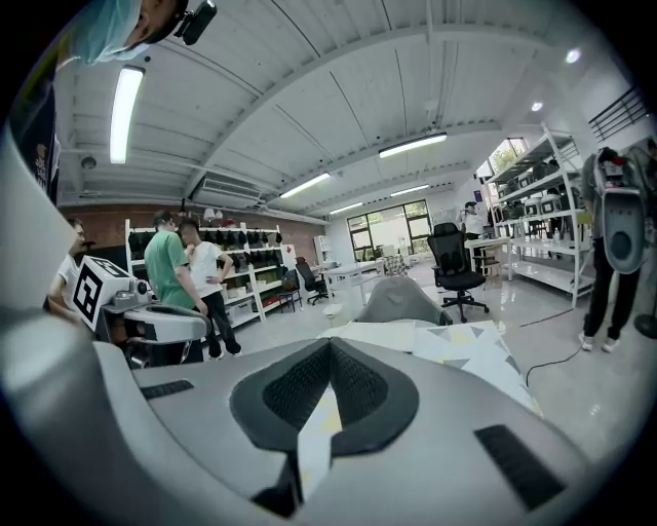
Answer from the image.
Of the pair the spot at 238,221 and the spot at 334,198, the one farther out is the spot at 334,198.
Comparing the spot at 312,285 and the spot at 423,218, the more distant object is the spot at 423,218.
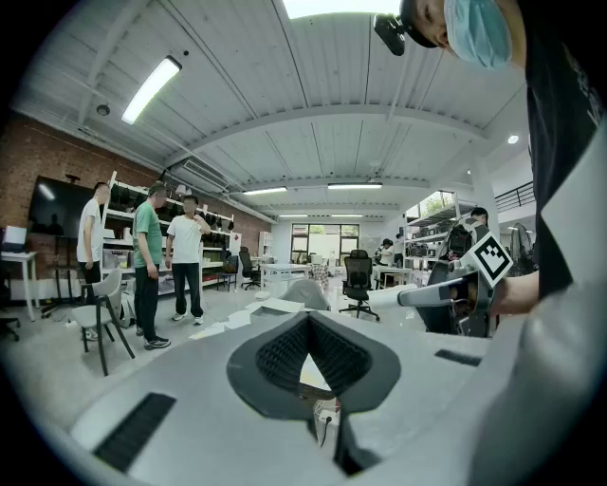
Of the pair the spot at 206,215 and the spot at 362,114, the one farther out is the spot at 206,215.
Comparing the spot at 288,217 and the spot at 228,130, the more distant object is the spot at 288,217.
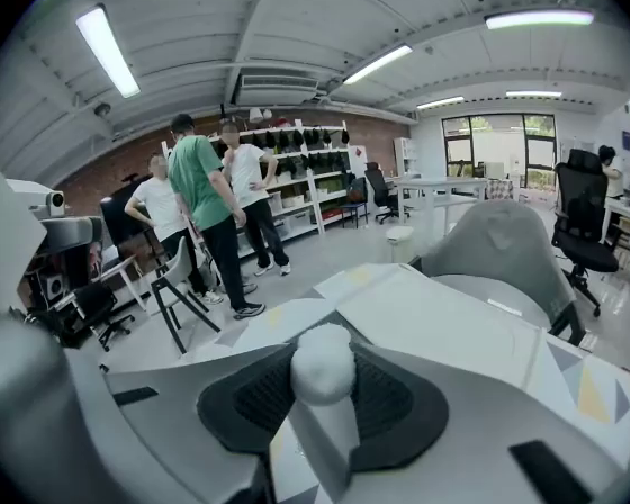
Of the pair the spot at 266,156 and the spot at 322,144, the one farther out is the spot at 322,144.
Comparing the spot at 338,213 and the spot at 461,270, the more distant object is the spot at 338,213.
